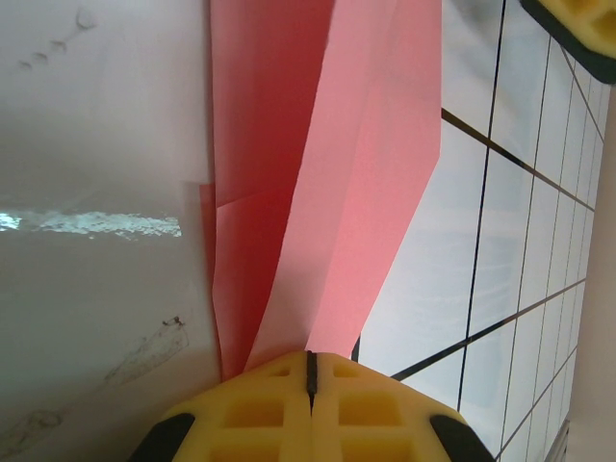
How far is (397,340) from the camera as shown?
0.450 ft

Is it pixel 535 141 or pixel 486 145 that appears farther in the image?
pixel 535 141

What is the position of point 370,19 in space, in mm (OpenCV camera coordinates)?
(17, -58, 102)

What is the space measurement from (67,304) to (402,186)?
0.334 ft

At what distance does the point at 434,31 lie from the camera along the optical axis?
132 millimetres

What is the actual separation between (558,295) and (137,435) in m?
0.435

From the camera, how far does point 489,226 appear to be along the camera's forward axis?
0.656ft

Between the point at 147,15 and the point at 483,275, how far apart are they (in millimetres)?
193

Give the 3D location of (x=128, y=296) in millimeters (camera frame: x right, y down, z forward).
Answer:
(-30, 11, 64)

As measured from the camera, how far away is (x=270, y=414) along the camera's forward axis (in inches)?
2.87

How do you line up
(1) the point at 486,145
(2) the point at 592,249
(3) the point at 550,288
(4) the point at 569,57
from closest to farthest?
(1) the point at 486,145
(4) the point at 569,57
(3) the point at 550,288
(2) the point at 592,249

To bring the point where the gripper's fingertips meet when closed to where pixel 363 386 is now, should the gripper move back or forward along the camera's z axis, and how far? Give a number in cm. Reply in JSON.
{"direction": "back", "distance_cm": 2.0}

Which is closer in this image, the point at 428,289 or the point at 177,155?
the point at 177,155

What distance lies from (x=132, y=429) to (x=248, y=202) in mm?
47

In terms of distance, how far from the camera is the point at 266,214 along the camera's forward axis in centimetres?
8.3

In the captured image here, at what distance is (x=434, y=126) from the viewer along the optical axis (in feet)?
0.463

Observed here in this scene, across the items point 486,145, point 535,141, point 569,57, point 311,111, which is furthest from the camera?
point 569,57

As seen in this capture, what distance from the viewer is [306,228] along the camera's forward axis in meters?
0.093

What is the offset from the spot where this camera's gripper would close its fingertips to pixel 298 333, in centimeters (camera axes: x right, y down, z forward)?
(-0.3, -0.9, 0.0)

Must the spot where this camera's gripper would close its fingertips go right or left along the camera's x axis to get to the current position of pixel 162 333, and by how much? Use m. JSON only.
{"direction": "left", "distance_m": 0.028}

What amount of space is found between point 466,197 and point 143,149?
0.483ft

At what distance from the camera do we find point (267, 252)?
3.35 inches

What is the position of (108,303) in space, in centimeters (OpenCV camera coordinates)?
(-3.2, 1.1, 6.2)

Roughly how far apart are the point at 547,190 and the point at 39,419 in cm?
33.8

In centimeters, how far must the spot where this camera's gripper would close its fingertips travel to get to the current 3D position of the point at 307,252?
2.9

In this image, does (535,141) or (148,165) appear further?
(535,141)

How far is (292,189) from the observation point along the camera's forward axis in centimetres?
8.7
